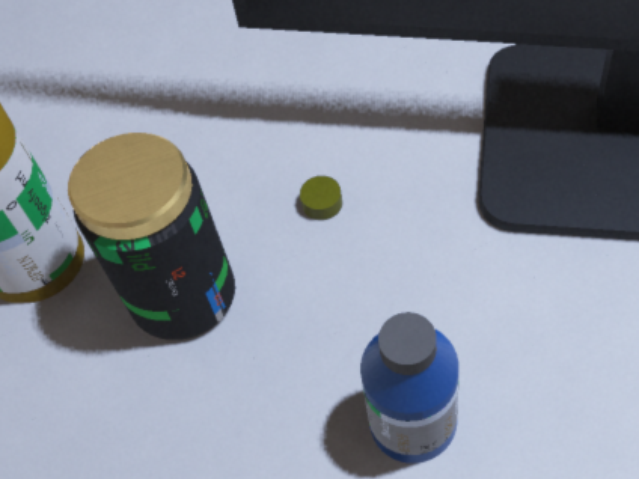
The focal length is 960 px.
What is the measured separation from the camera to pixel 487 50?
0.74 metres

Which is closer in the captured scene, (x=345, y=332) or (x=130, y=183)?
(x=130, y=183)

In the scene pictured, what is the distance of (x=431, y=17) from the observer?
603mm

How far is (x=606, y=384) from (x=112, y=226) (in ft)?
1.02

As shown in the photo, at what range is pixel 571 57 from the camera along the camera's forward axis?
72.0cm

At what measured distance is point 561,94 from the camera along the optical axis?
0.70 m

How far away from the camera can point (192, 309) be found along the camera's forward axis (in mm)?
607

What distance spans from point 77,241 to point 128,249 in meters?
0.14

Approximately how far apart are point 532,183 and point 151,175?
26.9 cm

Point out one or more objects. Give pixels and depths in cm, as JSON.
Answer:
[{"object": "cap", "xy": [321, 198], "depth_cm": 67.0}, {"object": "jar", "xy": [152, 234], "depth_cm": 54.0}]

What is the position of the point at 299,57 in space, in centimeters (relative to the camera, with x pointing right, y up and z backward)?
(-1.5, 14.2, -76.0)

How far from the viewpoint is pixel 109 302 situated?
662 mm

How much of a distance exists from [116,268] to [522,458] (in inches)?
10.31

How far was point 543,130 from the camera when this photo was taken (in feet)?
2.25

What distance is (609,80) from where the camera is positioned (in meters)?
0.64

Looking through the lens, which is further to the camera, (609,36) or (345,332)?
(345,332)

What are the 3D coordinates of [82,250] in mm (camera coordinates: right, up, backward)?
(-159, -8, -679)
